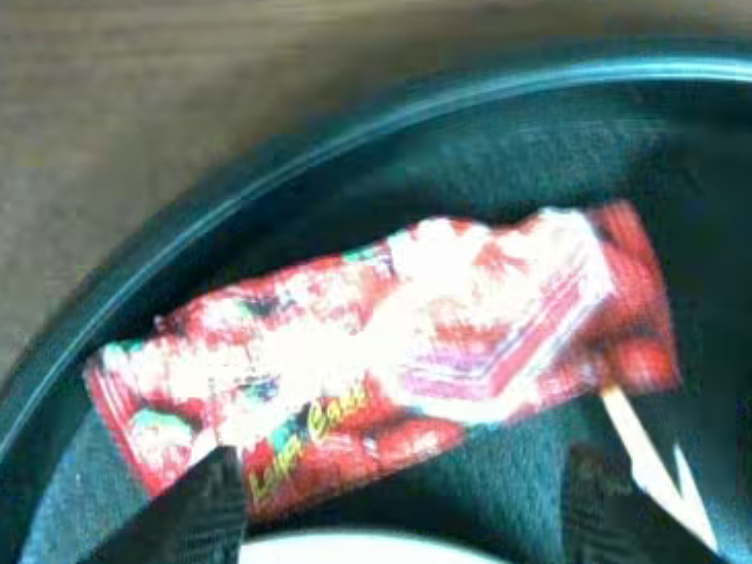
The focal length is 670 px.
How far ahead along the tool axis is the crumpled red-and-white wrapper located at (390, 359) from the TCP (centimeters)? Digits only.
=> 5.6
